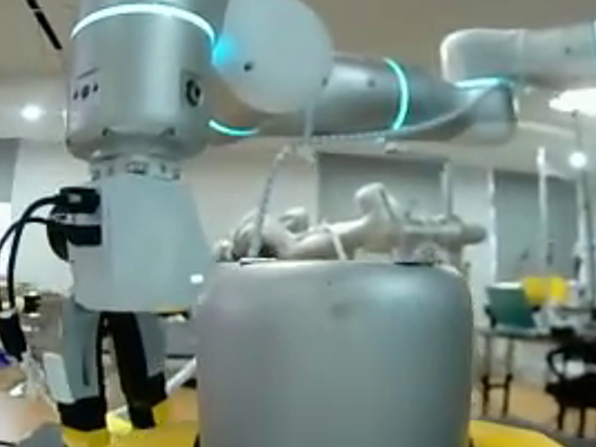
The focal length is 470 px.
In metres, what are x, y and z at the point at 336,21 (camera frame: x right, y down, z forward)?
(0.239, -1.352, 2.938)

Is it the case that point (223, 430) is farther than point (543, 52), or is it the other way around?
point (543, 52)

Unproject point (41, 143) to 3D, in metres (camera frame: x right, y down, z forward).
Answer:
(-2.835, -0.865, 4.582)

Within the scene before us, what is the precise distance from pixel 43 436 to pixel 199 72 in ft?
1.553

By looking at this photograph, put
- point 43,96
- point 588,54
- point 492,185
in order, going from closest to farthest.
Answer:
point 588,54
point 43,96
point 492,185

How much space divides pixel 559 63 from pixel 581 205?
4.983m

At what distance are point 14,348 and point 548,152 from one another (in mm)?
5456

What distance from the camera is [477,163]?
16.555ft

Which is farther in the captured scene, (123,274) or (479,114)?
(479,114)

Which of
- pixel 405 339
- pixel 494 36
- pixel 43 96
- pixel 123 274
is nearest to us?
pixel 405 339

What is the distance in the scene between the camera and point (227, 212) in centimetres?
467.1

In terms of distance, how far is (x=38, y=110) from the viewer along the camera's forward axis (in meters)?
4.090

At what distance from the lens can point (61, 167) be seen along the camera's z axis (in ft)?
15.011

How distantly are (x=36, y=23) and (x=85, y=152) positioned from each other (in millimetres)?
3283

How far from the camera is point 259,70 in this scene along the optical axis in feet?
1.062

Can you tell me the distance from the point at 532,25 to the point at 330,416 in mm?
3339

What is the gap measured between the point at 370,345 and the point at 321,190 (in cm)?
477.6

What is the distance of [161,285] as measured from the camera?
0.245 meters

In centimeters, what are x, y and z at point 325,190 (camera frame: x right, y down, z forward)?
(28.3, -34.2, 482.8)

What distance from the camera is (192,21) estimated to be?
265mm

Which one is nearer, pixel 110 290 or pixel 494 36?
pixel 110 290

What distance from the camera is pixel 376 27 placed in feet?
9.749

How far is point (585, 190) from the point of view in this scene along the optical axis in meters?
4.613
